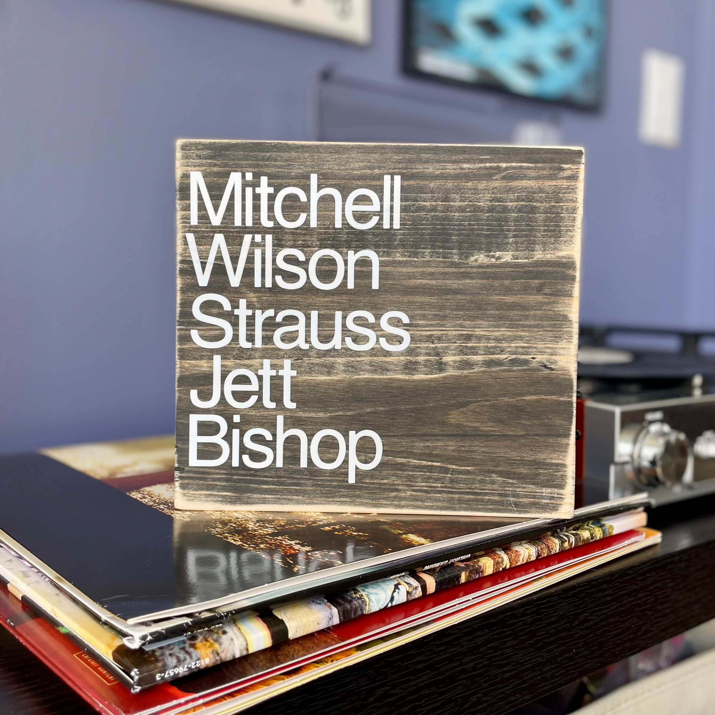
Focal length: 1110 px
The physical width of the silver turntable knob at (655, 453) comes out to 0.039m.
distance from the white light switch plate at (661, 98) to the silver turntable knob at (655, 453) is roughly 0.780m
The true length of the white light switch plate, not its pixel size, is 0.112m.
From the viewpoint of this photo, the silver turntable knob at (655, 453) is 0.662m away.
Measured from the camera, the white light switch plate is 1.324m away.
